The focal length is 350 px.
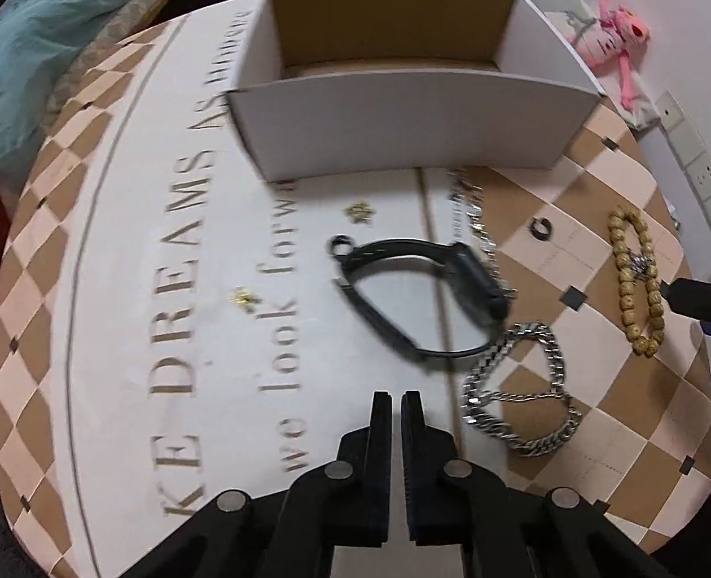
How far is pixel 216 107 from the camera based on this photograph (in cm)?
21.4

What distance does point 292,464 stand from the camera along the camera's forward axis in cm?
14.1

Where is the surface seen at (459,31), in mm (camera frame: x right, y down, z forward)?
(70, -195, 199)

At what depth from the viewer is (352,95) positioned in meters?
0.136

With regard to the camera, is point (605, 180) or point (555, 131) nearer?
point (555, 131)

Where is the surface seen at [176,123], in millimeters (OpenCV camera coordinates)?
(-135, -123, 212)

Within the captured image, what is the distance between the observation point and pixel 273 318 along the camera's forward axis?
16.3 centimetres

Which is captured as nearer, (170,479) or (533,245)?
(170,479)

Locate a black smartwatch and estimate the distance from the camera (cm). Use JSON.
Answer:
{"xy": [419, 294], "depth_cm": 16.5}

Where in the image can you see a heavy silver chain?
[521,396]

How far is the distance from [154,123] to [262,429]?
0.235 metres

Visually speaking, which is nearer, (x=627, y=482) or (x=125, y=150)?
(x=627, y=482)

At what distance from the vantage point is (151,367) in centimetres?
15.7

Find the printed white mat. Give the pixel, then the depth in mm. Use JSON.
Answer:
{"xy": [126, 289], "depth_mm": 171}

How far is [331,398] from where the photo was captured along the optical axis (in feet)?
0.493

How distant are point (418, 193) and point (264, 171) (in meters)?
0.086

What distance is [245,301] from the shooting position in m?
0.166

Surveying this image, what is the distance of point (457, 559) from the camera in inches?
4.81

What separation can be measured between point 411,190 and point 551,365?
11.9 cm

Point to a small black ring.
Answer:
(541,228)

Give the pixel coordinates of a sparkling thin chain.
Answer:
(473,215)

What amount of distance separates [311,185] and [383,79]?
7.6cm
